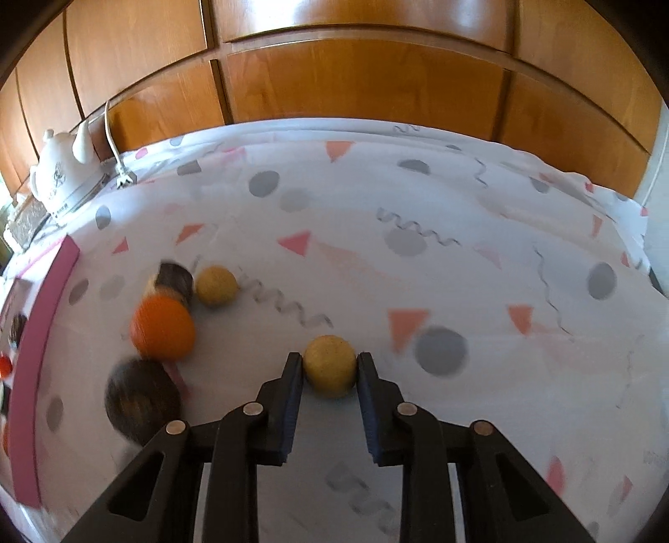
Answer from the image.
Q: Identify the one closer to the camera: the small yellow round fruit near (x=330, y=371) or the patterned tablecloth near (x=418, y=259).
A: The small yellow round fruit.
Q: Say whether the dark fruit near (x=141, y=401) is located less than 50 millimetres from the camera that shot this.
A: No.
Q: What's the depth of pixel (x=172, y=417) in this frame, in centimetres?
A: Roughly 9 centimetres.
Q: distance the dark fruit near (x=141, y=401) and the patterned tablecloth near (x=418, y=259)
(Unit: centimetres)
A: Roughly 18 centimetres.
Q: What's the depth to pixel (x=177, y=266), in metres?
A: Roughly 0.14 metres.
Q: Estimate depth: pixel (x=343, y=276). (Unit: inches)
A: Roughly 6 inches.
